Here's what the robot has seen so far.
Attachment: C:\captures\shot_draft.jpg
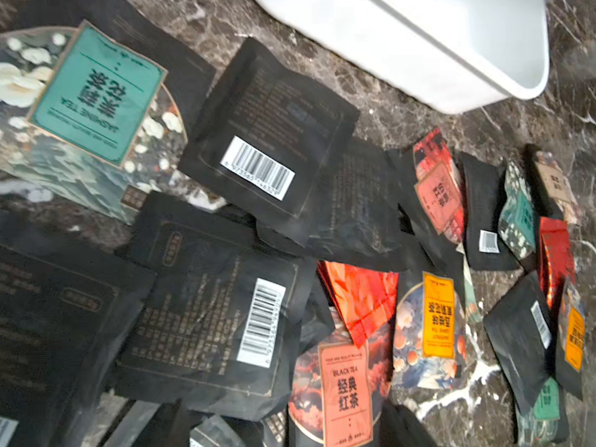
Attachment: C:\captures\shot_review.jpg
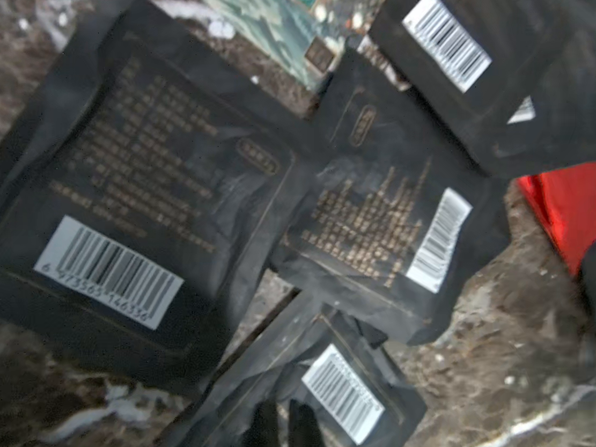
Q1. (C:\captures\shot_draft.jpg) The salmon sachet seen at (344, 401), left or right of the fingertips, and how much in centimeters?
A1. right by 2.8cm

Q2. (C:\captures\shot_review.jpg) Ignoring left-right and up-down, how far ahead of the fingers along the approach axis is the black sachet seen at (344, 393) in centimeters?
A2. 3.0cm

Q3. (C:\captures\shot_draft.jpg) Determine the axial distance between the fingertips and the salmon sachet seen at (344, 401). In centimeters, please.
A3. 7.1cm

